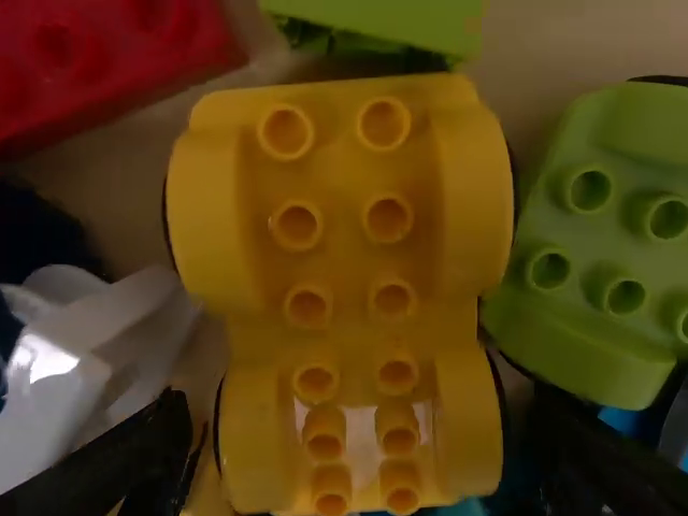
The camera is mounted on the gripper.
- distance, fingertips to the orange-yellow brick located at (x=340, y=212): 5.1 cm
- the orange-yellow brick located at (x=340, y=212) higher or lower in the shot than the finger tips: higher
